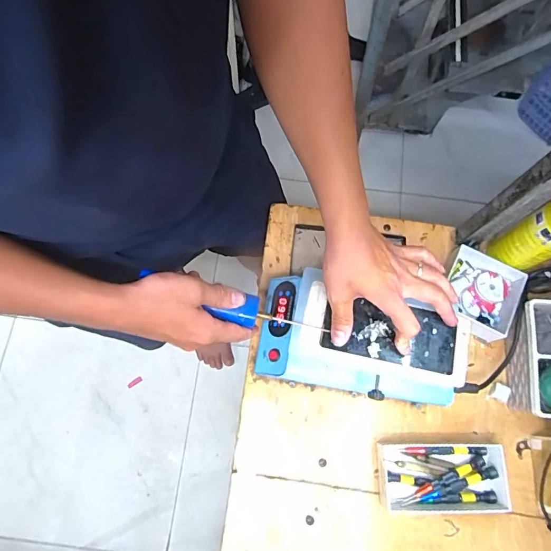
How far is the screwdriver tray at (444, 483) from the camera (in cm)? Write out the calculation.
Opposite edges: (379, 479), (507, 479)
True size across the view: about 16.7 cm
Size in pixels = 507 - 379 = 128 px
Focal length: about 420 px
Depth = focal length * true size / size in pixels = 420 * 16.7 / 128 = 54.8 cm
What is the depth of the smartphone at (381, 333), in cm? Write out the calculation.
Opposite edges: (323, 318), (455, 346)
True size across the view: about 15.2 cm
Size in pixels = sqrt((455 - 323)^2 + (346 - 318)^2) = 135 px
Depth = focal length * true size / size in pixels = 420 * 15.2 / 135 = 47.3 cm
